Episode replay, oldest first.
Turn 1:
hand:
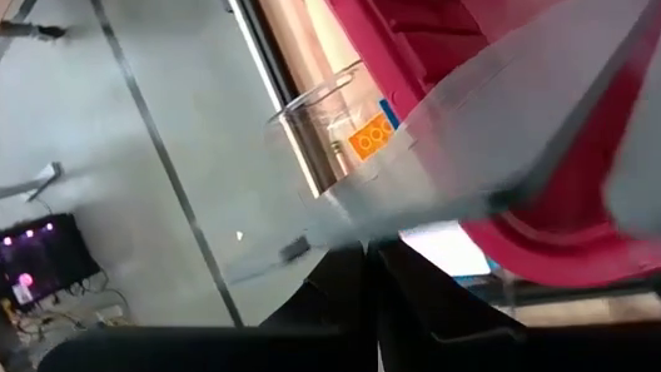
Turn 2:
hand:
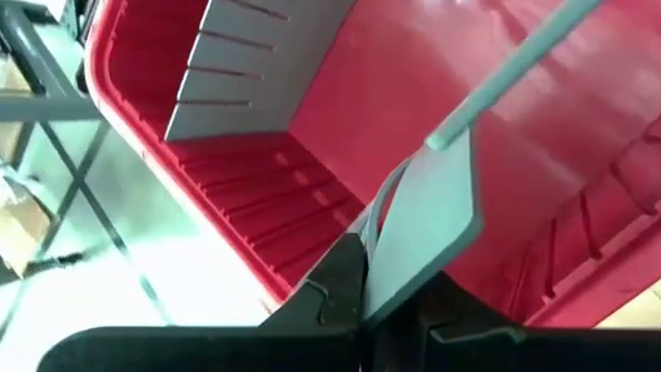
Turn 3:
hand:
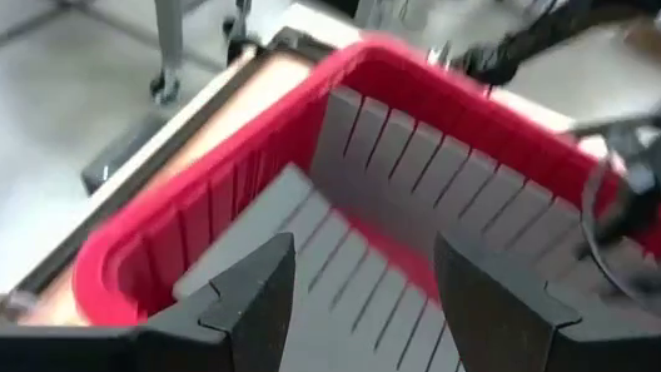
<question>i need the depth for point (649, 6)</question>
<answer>Estimated at 1.4 ft.</answer>
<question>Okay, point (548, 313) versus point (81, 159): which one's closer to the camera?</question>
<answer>Closer: point (548, 313)</answer>
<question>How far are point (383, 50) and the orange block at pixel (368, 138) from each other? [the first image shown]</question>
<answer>Around 0.7 ft, point to point.</answer>
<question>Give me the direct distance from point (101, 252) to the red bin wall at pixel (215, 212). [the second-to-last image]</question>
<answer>7.4 ft</answer>
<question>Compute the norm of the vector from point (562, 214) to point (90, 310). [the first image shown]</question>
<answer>Roughly 9.8 ft in a straight line.</answer>
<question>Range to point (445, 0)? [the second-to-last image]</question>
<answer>Around 1.3 ft.</answer>
